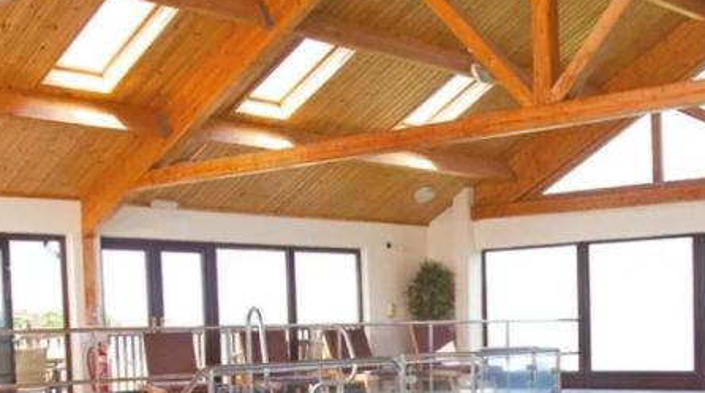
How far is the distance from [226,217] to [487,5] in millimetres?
3862

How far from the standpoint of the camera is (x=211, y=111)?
900 centimetres

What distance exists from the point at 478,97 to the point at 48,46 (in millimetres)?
4994

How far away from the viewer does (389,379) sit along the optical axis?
28.8 feet

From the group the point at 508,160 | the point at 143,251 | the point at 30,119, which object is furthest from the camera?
the point at 508,160

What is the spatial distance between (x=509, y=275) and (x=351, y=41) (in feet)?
17.0

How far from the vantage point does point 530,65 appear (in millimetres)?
11413

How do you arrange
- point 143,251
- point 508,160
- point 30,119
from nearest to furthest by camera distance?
point 30,119 → point 143,251 → point 508,160

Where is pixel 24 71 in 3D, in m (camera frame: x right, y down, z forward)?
(-2.66, -1.00, 8.33)

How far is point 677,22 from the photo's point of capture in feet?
36.9

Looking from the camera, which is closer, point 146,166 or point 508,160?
point 146,166

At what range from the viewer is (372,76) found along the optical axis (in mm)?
10173

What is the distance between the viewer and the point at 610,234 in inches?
464

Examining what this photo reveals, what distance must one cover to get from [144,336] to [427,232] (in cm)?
536

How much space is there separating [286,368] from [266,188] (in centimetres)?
532

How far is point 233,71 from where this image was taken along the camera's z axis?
28.3ft

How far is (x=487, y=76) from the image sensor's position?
29.5ft

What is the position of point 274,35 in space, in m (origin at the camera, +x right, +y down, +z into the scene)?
(-0.64, -1.33, 8.32)

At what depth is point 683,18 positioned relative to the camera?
36.8 feet

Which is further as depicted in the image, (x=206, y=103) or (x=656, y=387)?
(x=656, y=387)

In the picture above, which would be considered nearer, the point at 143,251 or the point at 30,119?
the point at 30,119

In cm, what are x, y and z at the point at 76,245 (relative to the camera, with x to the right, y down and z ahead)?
(-276, 51, 1007)

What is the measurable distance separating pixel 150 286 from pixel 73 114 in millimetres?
2620
